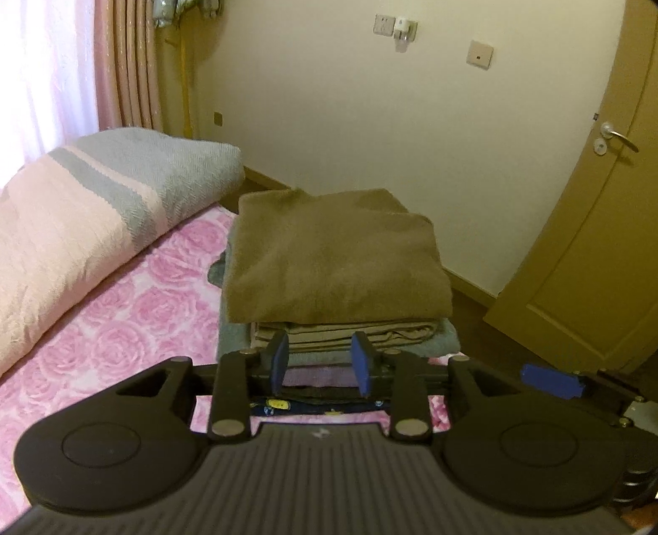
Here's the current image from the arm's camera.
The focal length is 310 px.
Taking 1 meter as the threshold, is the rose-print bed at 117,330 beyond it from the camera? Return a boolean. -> False
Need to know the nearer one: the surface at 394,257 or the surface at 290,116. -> surface at 394,257
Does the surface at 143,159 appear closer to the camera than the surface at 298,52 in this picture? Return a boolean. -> True
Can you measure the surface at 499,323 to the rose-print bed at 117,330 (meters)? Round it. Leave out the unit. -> 1.4
